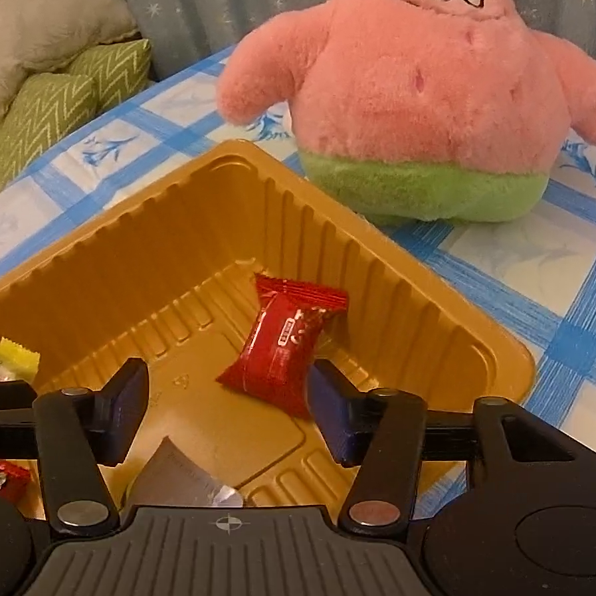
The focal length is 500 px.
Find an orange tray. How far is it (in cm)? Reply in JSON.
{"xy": [462, 307], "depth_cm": 17.5}
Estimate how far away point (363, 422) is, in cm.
9.6
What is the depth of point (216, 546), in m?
0.05
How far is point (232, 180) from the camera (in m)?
0.29
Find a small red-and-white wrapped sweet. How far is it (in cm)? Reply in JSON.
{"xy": [8, 480], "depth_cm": 22.2}
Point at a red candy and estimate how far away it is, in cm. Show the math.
Position in the image: (283, 347)
Opposite edges: (261, 401), (304, 282)
Apparent span = sqrt((304 - 261)**2 + (401 - 282)**2) = 127 px
Real span ~ 6.2 cm
Distance = focal length * real span / apparent span = 500 * 6.2 / 127 = 24.4 cm
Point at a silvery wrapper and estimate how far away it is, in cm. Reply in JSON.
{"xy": [187, 476], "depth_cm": 20.7}
